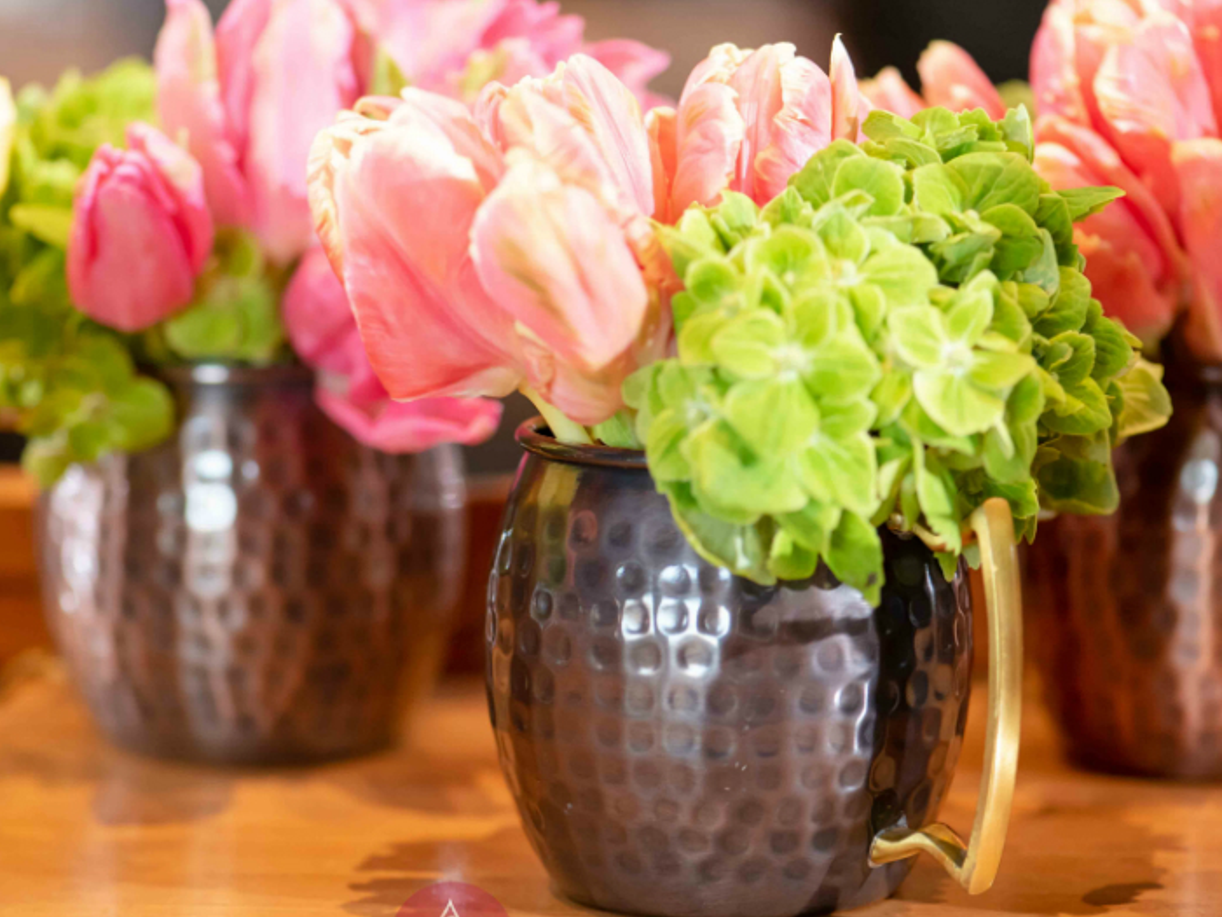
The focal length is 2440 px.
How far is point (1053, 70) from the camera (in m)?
0.529
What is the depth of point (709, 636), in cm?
44.4
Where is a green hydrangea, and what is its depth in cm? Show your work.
Location: (889, 355)
Endpoints: (653, 470), (1114, 193)
Apparent size = √((1114 - 653)² + (470 - 193)²) = 538 px
True size ≈ 9.3 cm
Distance = focal length · true size / apparent size = 2440 · 9.3 / 538 = 42.2 cm
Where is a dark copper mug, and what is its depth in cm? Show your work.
Location: (734, 706)
Endpoints: (487, 622), (1006, 800)
Apparent size = √((1006 - 487)² + (800 - 622)²) = 549 px
True size ≈ 10.2 cm
Distance = focal length · true size / apparent size = 2440 · 10.2 / 549 = 45.3 cm
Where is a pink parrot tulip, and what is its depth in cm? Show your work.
Location: (496, 240)
Endpoints: (343, 121), (653, 355)
Apparent size = √((653 - 343)² + (355 - 121)²) = 388 px
True size ≈ 6.9 cm
Distance = focal length · true size / apparent size = 2440 · 6.9 / 388 = 43.4 cm
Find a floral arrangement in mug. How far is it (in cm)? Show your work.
Location: (744, 296)
Endpoints: (311, 177), (1163, 414)
Apparent size = √((1163 - 311)² + (414 - 177)²) = 884 px
True size ≈ 15.5 cm
Distance = focal length · true size / apparent size = 2440 · 15.5 / 884 = 42.8 cm
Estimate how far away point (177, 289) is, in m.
0.546
